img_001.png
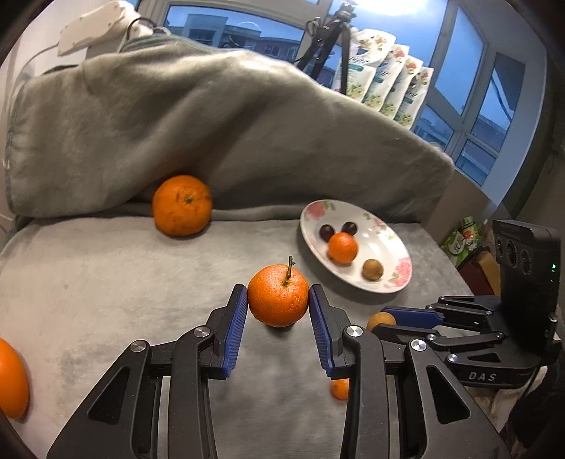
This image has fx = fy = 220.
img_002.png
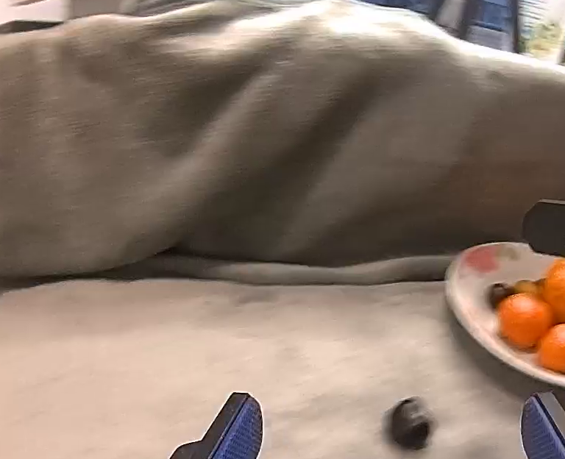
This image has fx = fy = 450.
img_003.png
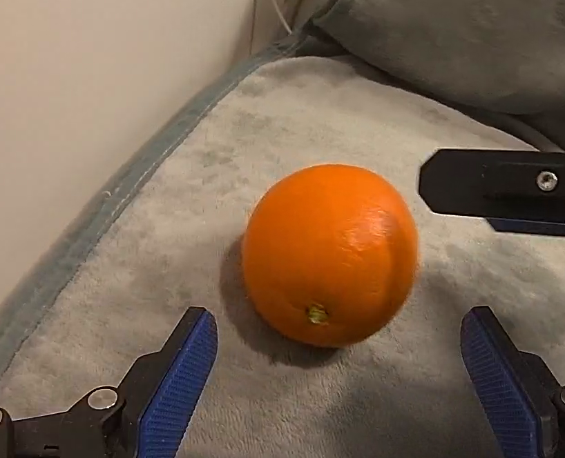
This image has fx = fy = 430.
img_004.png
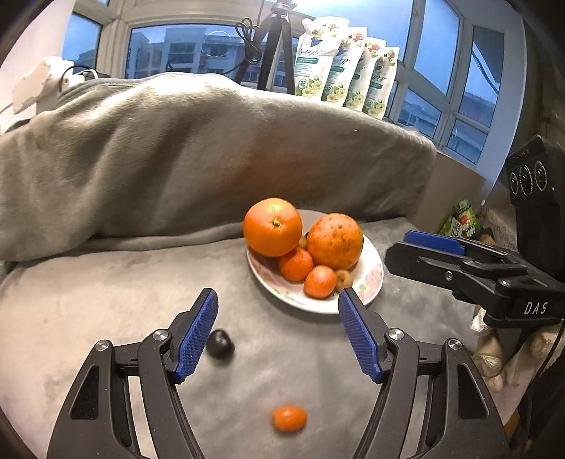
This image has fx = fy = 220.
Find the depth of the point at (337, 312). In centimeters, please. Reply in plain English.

I'd say 19.8 cm.

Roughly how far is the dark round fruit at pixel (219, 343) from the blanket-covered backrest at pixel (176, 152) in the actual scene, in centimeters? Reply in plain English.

That's roughly 20.3 cm.

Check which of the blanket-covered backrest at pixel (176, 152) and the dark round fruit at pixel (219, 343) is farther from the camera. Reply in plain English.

Looks like the blanket-covered backrest.

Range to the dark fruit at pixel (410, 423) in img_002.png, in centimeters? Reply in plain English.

I'd say 22.0 cm.

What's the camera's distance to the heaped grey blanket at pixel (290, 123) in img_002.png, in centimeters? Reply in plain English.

Approximately 30.3 cm.

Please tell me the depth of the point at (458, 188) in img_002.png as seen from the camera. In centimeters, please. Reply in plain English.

Somewhere near 33.3 cm.

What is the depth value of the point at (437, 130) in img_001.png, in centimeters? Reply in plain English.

The camera is 125.8 cm from the point at (437, 130) in img_001.png.

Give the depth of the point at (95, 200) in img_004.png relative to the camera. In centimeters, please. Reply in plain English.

That's 17.8 cm.

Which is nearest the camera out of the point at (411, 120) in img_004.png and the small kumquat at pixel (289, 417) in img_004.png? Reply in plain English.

Closer: the small kumquat at pixel (289, 417) in img_004.png

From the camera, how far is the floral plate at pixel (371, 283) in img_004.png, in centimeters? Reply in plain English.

It's roughly 24.5 cm from the lens.

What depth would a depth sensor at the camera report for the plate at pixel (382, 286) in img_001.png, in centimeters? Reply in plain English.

I'd estimate 23.8 cm.

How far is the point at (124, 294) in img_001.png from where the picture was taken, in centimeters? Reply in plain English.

That's 15.9 cm.

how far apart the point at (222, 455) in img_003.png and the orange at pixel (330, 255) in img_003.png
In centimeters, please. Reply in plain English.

Approximately 7.2 cm.

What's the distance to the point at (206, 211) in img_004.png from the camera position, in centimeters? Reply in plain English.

It's roughly 27.2 cm from the lens.

